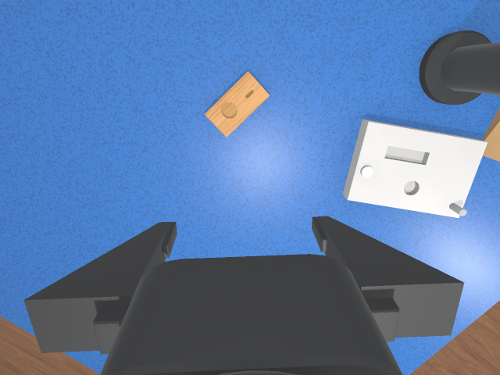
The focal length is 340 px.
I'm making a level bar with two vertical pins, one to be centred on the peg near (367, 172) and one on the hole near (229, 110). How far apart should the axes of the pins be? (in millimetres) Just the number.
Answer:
202
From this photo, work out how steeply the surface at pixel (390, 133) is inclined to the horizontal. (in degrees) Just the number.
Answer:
0
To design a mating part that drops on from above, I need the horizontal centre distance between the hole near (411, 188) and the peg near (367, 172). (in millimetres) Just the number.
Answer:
70
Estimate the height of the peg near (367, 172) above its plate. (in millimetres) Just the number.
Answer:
6
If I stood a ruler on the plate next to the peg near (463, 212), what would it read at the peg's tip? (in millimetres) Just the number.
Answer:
25
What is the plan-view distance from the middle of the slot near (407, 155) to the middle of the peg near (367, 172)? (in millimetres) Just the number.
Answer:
57
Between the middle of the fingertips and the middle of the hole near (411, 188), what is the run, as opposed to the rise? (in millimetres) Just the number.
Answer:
239
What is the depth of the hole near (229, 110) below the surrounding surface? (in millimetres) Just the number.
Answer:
7
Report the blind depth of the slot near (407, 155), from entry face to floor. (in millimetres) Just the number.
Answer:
12
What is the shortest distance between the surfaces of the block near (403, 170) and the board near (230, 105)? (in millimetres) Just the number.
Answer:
132
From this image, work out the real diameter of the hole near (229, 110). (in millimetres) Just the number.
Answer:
21
